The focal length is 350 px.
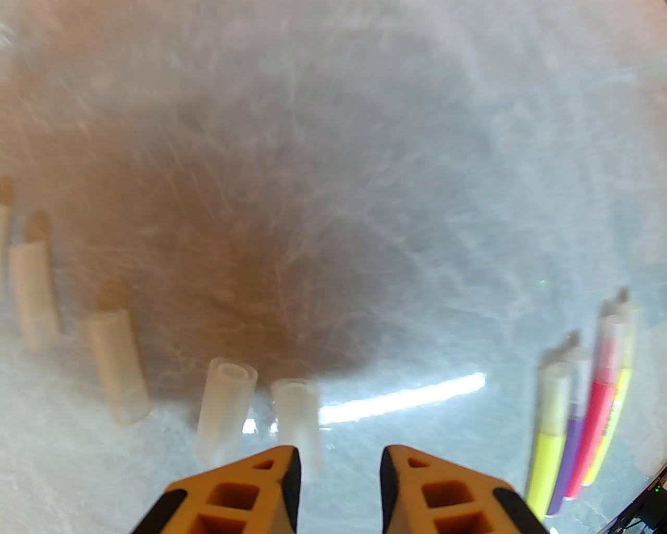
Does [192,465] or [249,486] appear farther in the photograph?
[192,465]

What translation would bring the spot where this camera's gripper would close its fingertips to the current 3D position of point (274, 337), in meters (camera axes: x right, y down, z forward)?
(-0.013, -0.028, 0.018)

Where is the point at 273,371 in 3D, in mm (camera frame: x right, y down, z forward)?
(-19, 30, 112)

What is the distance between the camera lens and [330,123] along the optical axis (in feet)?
0.329

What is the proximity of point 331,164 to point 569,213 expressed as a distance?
105 mm

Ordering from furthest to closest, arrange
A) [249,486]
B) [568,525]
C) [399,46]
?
[568,525], [399,46], [249,486]

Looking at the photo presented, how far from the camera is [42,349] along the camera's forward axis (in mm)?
94

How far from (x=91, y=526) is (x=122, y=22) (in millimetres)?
234

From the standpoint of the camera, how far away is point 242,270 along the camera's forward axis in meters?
0.104

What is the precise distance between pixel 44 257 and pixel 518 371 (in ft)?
0.632

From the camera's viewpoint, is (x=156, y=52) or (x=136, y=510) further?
(x=136, y=510)

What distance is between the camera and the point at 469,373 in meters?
0.126

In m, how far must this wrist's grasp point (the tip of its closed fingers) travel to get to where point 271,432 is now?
0.031

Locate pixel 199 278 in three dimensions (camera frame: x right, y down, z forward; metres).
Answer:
(-0.040, -0.001, 0.102)

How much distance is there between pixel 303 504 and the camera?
0.126 m

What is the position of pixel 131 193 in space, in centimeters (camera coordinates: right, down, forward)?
(-6.2, -2.7, 9.3)

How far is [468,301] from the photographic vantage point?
12.0 centimetres

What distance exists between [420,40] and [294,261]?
91 mm

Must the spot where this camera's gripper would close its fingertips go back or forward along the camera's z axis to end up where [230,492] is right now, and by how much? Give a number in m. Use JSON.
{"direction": "back", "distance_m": 0.026}

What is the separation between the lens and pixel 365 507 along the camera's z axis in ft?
0.434

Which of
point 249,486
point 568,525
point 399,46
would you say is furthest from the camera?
point 568,525

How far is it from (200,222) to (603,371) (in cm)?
20.3

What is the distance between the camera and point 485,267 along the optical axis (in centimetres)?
11.9

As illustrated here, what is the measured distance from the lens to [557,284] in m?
0.127

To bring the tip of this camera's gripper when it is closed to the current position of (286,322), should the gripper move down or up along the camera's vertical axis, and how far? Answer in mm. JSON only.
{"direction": "up", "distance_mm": 33}

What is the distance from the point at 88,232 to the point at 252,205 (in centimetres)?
5.7
